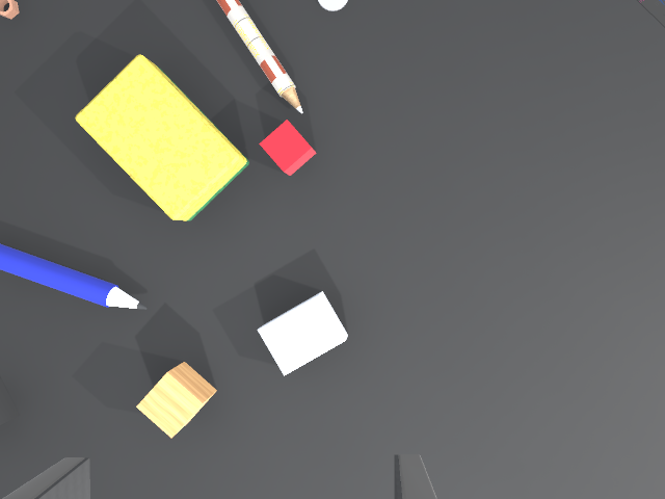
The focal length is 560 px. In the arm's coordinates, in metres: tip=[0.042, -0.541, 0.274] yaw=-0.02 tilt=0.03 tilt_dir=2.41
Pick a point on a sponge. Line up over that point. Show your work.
Sponge: pixel (162, 139)
Going straight down, the gripper lands at: (346, 306)
Error right in the picture ≈ -0.119 m
Error up in the picture ≈ 0.115 m
Picture right, in the arm's axes = (cos(yaw), sin(yaw)) = (cos(-0.02), sin(-0.02)) = (1.000, -0.020)
Picture up, in the arm's axes = (-sin(yaw), cos(yaw)) = (0.020, 1.000)
Move = error right × picture right + error up × picture up = -0.119 × (1.000, -0.020) + 0.115 × (0.020, 1.000) = (-0.117, 0.117) m
Goal = tip + move = (0.042, -0.541) + (-0.117, 0.117) = (-0.075, -0.424) m
Length of the move = √((-0.117)² + 0.117²) = 0.165 m
Lined up before moving (within 0.02 m)? 0.165 ≥ 0.02, so no
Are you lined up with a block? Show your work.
Block: pixel (302, 333)
Going straight down, the gripper lands at: (346, 306)
Error right in the picture ≈ -0.029 m
Error up in the picture ≈ -0.016 m
Picture right, in the arm's axes = (cos(yaw), sin(yaw)) = (cos(-0.02), sin(-0.02)) = (1.000, -0.020)
Picture up, in the arm's axes = (-sin(yaw), cos(yaw)) = (0.020, 1.000)
Move = error right × picture right + error up × picture up = -0.029 × (1.000, -0.020) + (-0.016) × (0.020, 1.000) = (-0.029, -0.015) m
Goal = tip + move = (0.042, -0.541) + (-0.029, -0.015) = (0.013, -0.556) m
Length of the move = √((-0.029)² + (-0.015)²) = 0.033 m
Lined up (within 0.02 m)? 0.033 ≥ 0.02, so no
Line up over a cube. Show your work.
Cube: pixel (176, 398)
Going straight down, the gripper lands at: (346, 306)
Error right in the picture ≈ -0.112 m
Error up in the picture ≈ -0.058 m
Picture right, in the arm's axes = (cos(yaw), sin(yaw)) = (cos(-0.02), sin(-0.02)) = (1.000, -0.020)
Picture up, in the arm's axes = (-sin(yaw), cos(yaw)) = (0.020, 1.000)
Move = error right × picture right + error up × picture up = -0.112 × (1.000, -0.020) + (-0.058) × (0.020, 1.000) = (-0.113, -0.056) m
Goal = tip + move = (0.042, -0.541) + (-0.113, -0.056) = (-0.071, -0.597) m
Length of the move = √((-0.113)² + (-0.056)²) = 0.126 m
Lined up before moving (within 0.02 m)? 0.126 ≥ 0.02, so no
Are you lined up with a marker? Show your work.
Marker: pixel (261, 51)
Going straight down, the gripper lands at: (346, 306)
Error right in the picture ≈ -0.058 m
Error up in the picture ≈ 0.178 m
Picture right, in the arm's axes = (cos(yaw), sin(yaw)) = (cos(-0.02), sin(-0.02)) = (1.000, -0.020)
Picture up, in the arm's axes = (-sin(yaw), cos(yaw)) = (0.020, 1.000)
Move = error right × picture right + error up × picture up = -0.058 × (1.000, -0.020) + 0.178 × (0.020, 1.000) = (-0.054, 0.179) m
Goal = tip + move = (0.042, -0.541) + (-0.054, 0.179) = (-0.012, -0.362) m
Length of the move = √((-0.054)² + 0.179²) = 0.187 m
Lined up (within 0.02 m)? 0.187 ≥ 0.02, so no
